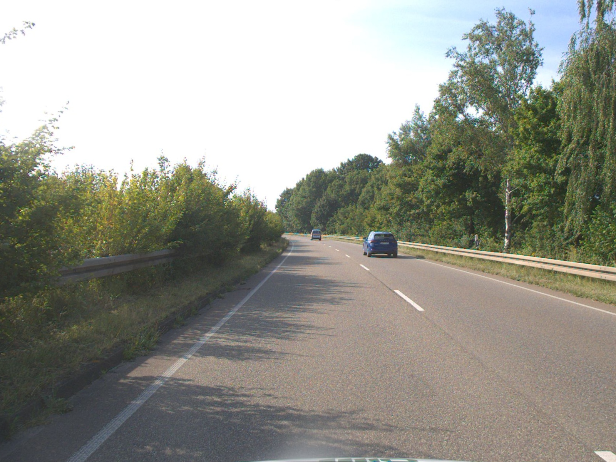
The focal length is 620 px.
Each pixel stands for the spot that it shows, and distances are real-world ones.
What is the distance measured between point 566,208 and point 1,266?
20439 mm

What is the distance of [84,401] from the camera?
5.73 m

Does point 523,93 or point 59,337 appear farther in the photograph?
point 523,93

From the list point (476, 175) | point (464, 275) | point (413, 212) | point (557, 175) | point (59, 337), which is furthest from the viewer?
point (413, 212)

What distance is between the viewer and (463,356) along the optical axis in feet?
25.1

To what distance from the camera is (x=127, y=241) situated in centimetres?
1131

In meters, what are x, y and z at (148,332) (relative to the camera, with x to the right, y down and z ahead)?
(-2.11, 1.28, 8.37)

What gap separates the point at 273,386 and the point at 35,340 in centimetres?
277

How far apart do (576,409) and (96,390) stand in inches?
175

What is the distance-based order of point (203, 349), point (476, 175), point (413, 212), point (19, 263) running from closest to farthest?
point (19, 263)
point (203, 349)
point (476, 175)
point (413, 212)

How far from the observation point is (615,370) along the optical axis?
6.87 m

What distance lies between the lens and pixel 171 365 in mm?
7155

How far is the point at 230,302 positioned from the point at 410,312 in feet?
13.0

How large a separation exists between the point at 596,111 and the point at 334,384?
1844cm

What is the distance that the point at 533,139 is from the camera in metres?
26.1

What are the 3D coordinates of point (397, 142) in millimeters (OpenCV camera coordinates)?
(8454, -7981, 58343)

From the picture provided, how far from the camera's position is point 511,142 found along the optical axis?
102ft

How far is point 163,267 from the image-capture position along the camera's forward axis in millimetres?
13385

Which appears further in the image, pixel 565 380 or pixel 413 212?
pixel 413 212

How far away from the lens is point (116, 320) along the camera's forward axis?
337 inches

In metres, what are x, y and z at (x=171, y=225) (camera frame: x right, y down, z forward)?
(-2.66, -0.11, 12.24)

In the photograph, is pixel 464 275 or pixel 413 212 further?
pixel 413 212

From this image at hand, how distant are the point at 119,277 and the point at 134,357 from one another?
14.1ft
